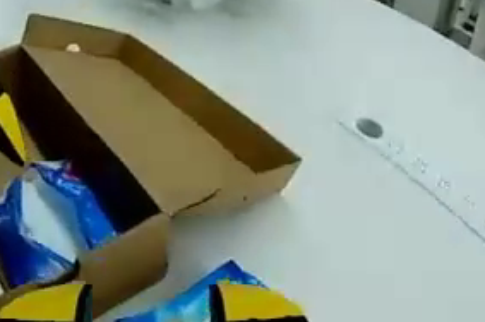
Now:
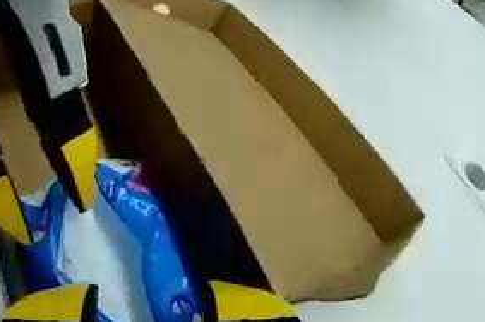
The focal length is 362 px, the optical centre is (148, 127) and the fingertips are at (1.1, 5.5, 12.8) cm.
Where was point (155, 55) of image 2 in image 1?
[70, 83]
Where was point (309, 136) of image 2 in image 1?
[196, 119]
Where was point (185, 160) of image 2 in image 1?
[98, 148]
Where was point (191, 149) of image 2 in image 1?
[102, 142]
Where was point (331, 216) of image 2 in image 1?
[217, 168]
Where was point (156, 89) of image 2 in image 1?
[72, 105]
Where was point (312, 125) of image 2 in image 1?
[198, 111]
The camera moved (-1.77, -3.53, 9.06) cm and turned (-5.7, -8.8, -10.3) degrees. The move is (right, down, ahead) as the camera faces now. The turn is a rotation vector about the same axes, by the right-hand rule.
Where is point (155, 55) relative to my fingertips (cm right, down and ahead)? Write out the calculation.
Match in image 1: (70, 83)
Lens distortion: too large to triangulate
Estimated depth ~ 26.1 cm
Right of the camera ~ 0.4 cm
Down from the camera ~ -5.3 cm
From the fingertips = (right, down, depth) - fingertips = (0.4, -5.3, 26.1) - (1.1, 5.5, 12.8) = (-0.7, -10.8, 13.3) cm
Would closing now pinch that exact spot? no
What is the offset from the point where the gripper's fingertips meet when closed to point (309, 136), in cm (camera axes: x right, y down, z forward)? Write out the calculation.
Match in image 1: (196, 119)
Lens distortion: too large to triangulate
Estimated depth ~ 28.9 cm
Right of the camera ~ 13.7 cm
Down from the camera ~ 0.7 cm
From the fingertips = (right, down, depth) - fingertips = (13.7, 0.7, 28.9) - (1.1, 5.5, 12.8) = (12.6, -4.8, 16.1) cm
Would closing now pinch that exact spot? no
